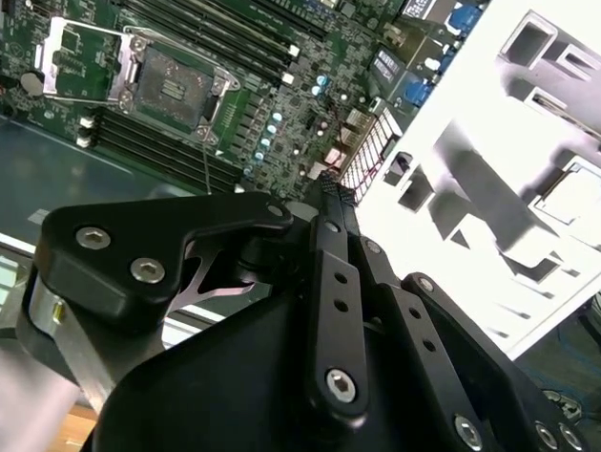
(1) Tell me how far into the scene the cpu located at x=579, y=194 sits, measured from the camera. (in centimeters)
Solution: 36.8 cm.
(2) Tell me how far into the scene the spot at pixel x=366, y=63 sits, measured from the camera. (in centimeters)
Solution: 31.4 cm.
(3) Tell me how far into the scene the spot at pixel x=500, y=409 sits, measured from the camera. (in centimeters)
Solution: 8.2 cm.
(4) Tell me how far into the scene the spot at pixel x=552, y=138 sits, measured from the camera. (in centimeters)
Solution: 35.4 cm.
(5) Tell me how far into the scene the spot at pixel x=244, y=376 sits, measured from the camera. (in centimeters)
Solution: 6.5 cm.
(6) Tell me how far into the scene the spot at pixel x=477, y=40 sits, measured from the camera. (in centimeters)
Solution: 16.8 cm.
